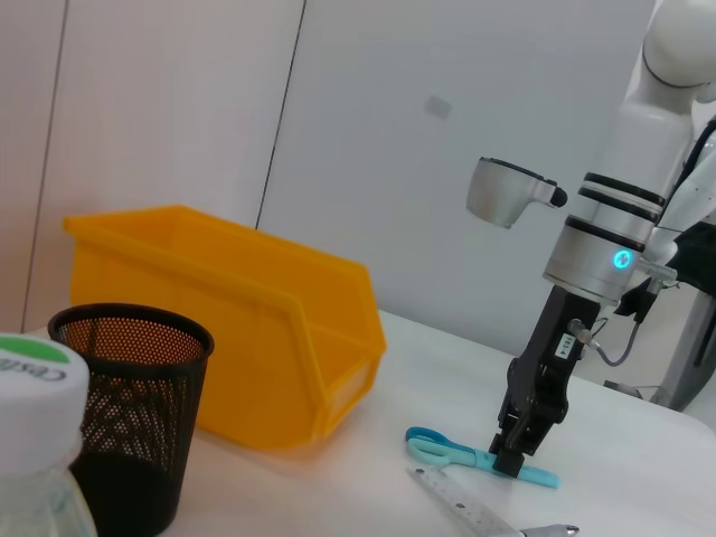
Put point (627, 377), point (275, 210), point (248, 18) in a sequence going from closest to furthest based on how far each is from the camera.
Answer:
point (248, 18)
point (275, 210)
point (627, 377)

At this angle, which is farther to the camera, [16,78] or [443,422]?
[443,422]

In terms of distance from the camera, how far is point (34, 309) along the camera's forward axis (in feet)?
1.835

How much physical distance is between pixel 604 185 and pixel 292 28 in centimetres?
51.1

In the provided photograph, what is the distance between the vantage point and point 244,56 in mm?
755

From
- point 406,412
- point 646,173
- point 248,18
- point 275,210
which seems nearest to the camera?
point 646,173

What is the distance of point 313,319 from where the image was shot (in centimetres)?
57.2

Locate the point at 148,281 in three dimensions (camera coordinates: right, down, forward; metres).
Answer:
(-0.137, 0.007, 0.464)

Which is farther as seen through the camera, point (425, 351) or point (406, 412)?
point (425, 351)

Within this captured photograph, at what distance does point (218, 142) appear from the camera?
0.759 metres

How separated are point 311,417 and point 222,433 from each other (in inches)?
3.00

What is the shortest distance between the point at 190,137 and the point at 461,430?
0.394 metres

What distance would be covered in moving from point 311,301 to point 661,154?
28.4 cm

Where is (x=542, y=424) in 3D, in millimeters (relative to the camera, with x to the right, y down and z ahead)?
(140, 113, 504)

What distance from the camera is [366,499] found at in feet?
1.499

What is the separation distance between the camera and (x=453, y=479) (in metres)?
0.512

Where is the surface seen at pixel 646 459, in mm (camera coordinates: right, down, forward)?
(274, 174, 639)

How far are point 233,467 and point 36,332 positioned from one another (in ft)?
0.738

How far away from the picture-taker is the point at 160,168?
668mm

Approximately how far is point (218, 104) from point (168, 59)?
0.113 meters

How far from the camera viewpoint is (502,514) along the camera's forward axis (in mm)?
484

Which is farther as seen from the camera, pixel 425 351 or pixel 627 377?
pixel 627 377

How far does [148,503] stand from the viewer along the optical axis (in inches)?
14.09
